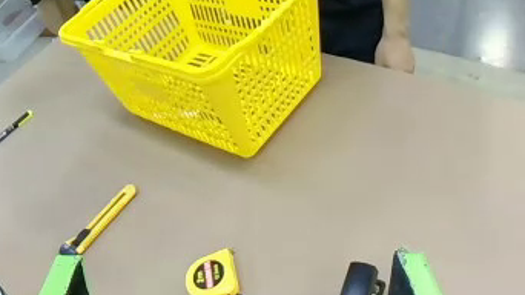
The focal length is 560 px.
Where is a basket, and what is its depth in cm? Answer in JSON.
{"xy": [200, 39], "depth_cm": 99.7}
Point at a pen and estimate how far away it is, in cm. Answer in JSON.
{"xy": [26, 116], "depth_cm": 104.3}
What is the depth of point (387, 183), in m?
0.659
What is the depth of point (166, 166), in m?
0.808
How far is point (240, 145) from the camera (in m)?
0.734
